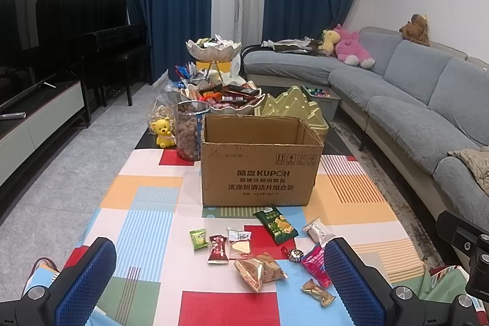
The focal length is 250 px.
Check whether the width of the cardboard box at [258, 161] is under 10 cm. Answer in JSON.

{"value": false}

Pick the farther one: the yellow bear at [161, 126] or the small green packet at [279, 226]. Answer in JSON.

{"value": "yellow bear"}

How far is the cardboard box at [258, 161] from where the picture was taken in cm? Answer in JSON.

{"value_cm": 47.1}

